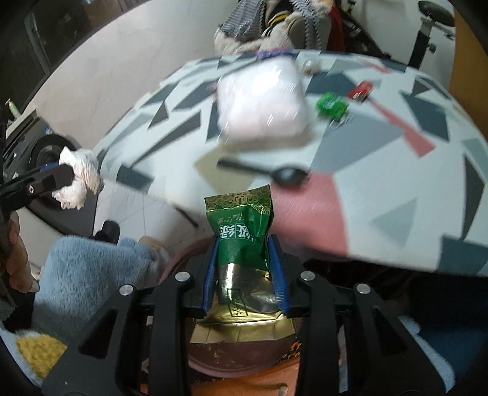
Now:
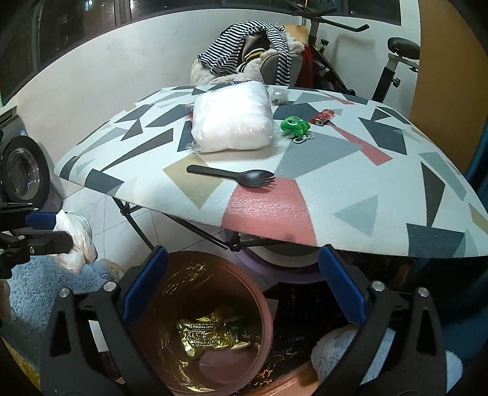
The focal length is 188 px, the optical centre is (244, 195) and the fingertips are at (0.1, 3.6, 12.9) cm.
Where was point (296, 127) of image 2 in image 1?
[331, 110]
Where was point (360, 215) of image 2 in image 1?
[397, 222]
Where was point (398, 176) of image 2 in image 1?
[439, 172]
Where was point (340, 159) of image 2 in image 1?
[381, 148]
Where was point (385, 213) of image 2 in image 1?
[421, 221]
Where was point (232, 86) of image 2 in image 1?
[258, 64]
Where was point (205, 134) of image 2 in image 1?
[233, 125]
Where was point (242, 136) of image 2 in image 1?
[273, 125]
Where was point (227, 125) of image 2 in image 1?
[256, 114]
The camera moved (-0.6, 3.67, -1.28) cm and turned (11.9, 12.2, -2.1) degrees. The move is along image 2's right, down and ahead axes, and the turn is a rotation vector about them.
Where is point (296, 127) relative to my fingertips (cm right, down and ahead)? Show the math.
In image 1: (331, 110)
Lens distortion: too large to triangulate
Depth ≈ 24.6 cm
Right of the camera ≈ 7.3 cm
Down from the camera ≈ -9.5 cm
Offset = (right, down, depth) − fingertips = (7.3, -9.5, 24.6) − (0.1, 3.6, 12.9) = (7.2, -13.1, 11.7) cm
Between the fingers? no
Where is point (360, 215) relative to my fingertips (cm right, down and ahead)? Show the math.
In image 1: (397, 222)
Lens distortion: too large to triangulate
Depth ≈ 15.1 cm
Right of the camera ≈ 10.9 cm
Down from the camera ≈ 1.9 cm
Offset = (right, down, depth) − fingertips = (10.9, 1.9, 15.1) − (0.1, 3.6, 12.9) = (10.8, -1.7, 2.2) cm
Between the fingers? no
